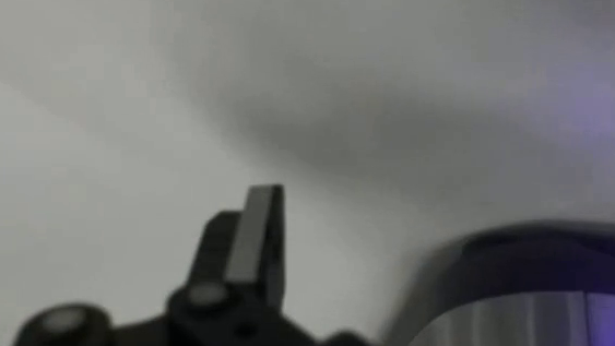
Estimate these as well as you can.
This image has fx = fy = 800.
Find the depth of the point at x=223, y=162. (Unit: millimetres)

203 mm.

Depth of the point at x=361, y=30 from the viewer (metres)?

0.161 m.

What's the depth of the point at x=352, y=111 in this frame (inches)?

7.1 in.

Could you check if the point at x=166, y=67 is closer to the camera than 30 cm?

Yes.

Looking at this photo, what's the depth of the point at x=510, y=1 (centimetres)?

15.0 cm.

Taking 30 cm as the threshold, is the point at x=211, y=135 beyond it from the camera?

No.

